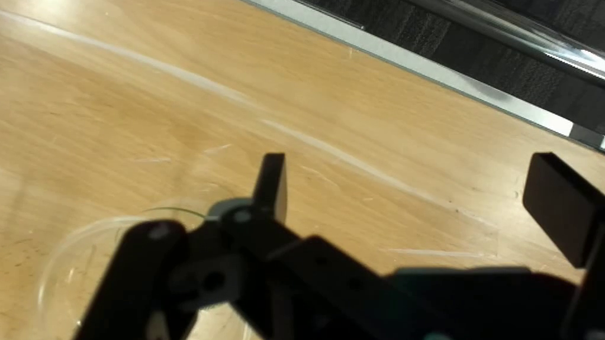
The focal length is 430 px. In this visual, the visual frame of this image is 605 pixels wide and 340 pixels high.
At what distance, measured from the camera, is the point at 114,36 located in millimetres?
271

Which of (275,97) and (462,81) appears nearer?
(275,97)

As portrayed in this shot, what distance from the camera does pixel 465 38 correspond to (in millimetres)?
1077

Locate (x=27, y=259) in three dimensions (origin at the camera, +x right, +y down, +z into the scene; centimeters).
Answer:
(-19.0, 6.2, 31.9)

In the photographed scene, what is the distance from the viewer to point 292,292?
8.8 cm

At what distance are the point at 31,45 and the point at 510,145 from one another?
1.010 feet

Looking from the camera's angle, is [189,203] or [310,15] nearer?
[310,15]

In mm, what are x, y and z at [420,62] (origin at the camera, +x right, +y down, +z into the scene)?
(82, -74, 293)

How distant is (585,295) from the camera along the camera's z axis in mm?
75

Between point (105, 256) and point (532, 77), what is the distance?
1117 millimetres

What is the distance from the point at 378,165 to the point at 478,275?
198mm

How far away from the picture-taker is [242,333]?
0.330 meters

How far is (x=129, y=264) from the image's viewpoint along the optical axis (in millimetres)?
96

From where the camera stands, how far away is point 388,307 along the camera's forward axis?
0.075m

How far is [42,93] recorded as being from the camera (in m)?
0.284

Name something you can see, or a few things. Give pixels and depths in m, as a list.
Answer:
- cup (70, 271): 0.321 m
- metal handrail (485, 18): 0.307 m

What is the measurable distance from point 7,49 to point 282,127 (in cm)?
17.2

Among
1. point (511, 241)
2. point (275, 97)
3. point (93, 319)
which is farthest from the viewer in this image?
point (511, 241)
